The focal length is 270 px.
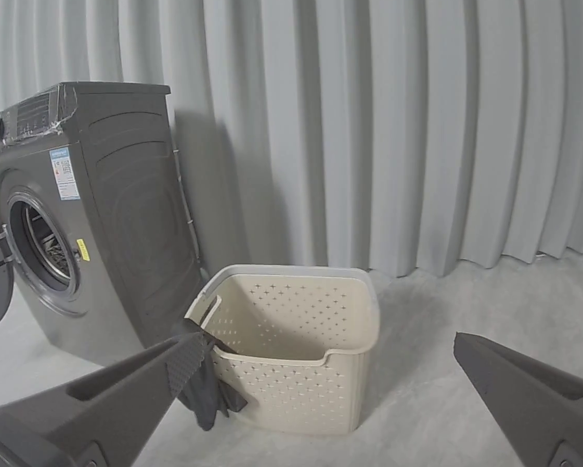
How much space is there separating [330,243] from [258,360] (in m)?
0.717

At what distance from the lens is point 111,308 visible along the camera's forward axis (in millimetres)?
631

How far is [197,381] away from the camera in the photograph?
48.4 centimetres

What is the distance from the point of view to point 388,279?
113.4cm

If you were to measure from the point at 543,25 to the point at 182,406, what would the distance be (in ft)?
5.848

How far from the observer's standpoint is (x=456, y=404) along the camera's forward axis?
1.925 ft

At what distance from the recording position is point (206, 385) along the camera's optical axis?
48.5 cm

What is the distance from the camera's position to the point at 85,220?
0.518 meters

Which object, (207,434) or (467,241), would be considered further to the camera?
(467,241)

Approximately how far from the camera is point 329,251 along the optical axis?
3.761 ft

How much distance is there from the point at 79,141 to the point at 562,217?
1760 millimetres

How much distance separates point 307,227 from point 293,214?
0.079 meters

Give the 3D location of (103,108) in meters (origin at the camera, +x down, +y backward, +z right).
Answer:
(-0.271, -0.517, -0.440)

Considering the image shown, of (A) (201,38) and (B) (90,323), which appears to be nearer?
(B) (90,323)

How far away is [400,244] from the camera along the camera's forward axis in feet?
3.417

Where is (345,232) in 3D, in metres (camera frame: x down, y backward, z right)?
(-0.002, -1.053, 0.213)

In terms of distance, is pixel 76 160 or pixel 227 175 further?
pixel 227 175

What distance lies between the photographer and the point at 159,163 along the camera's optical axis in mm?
756

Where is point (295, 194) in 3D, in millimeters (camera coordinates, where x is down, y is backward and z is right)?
(-149, -1031, 13)

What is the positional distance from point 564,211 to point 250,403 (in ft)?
4.770

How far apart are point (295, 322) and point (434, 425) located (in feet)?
1.500
